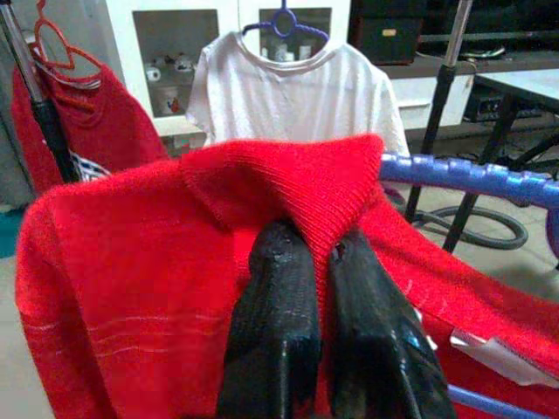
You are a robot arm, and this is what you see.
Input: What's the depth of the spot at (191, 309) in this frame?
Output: ~12.2 cm
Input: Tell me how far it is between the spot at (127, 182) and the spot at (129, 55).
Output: ~111.1 cm
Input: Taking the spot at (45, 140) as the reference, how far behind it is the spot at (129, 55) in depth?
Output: ~49.1 cm
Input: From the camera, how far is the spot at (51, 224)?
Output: ~10.6 cm
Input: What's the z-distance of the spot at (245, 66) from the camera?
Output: ~62.7 cm
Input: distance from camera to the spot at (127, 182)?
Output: ~9.7 cm
